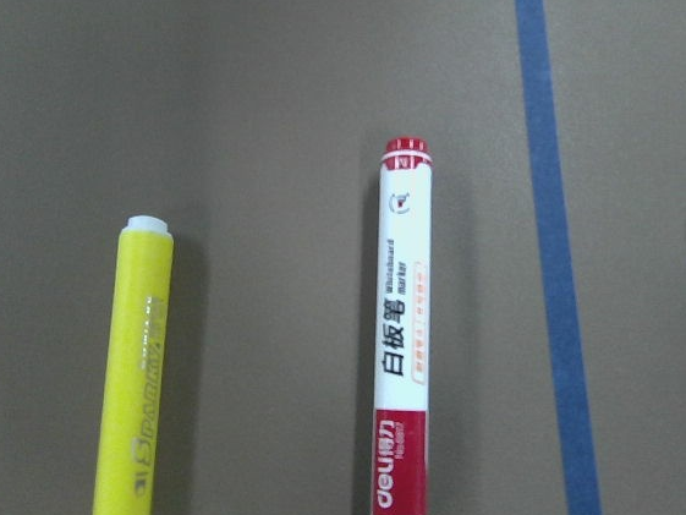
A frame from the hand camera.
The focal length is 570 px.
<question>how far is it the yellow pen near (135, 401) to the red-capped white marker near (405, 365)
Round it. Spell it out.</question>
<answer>three inches</answer>
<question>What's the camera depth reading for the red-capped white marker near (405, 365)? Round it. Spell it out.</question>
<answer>six inches</answer>
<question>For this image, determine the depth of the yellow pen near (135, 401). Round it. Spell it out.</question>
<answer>six inches</answer>
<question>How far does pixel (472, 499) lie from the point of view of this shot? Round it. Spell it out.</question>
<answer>six inches</answer>
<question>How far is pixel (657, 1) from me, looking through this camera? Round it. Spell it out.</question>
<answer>eight inches</answer>
